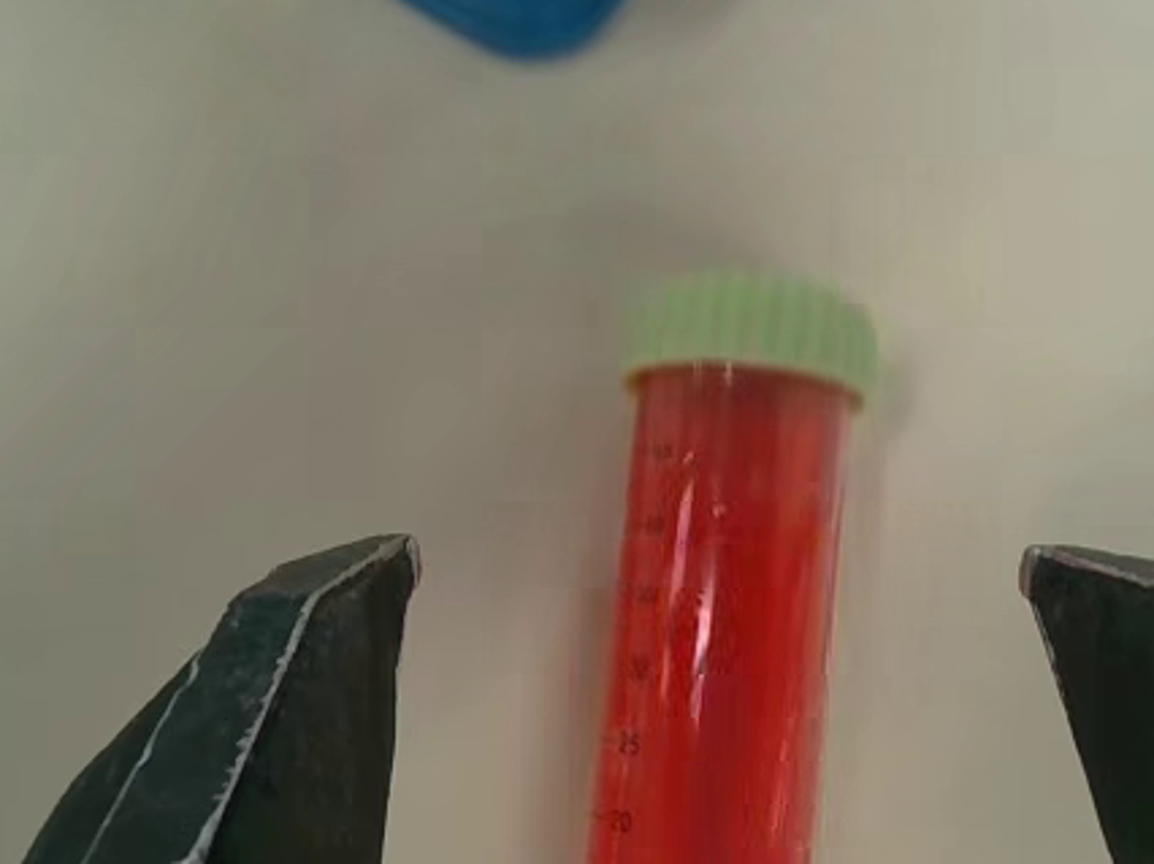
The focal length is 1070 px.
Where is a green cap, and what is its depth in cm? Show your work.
Location: (784, 323)
Edge pixels: (634, 318), (876, 344)
Size in pixels = √((876 - 634)² + (344 - 318)²) = 243 px
True size ≈ 3.5 cm
Depth = focal length × true size / size in pixels = 1070 × 3.5 / 243 = 15.4 cm
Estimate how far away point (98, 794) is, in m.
0.061
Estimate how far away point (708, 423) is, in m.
0.142
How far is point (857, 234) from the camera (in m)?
0.171
